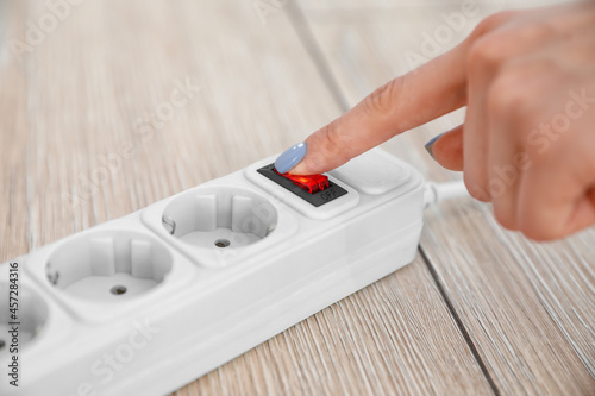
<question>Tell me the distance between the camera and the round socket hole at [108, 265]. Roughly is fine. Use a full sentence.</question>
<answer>The depth of the round socket hole at [108, 265] is 328 millimetres.</answer>
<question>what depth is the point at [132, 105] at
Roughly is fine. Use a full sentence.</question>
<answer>The camera is separated from the point at [132, 105] by 459 millimetres.</answer>
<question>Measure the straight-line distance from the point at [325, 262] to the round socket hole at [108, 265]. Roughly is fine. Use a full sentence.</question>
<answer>distance from the point at [325, 262] to the round socket hole at [108, 265] is roughly 68 millimetres</answer>
